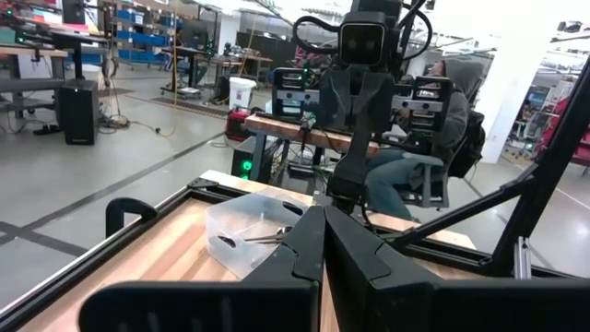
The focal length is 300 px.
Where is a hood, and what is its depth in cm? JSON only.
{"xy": [464, 70], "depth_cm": 166.7}
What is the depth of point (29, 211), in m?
1.940
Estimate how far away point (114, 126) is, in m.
3.700
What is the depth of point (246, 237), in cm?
61.5
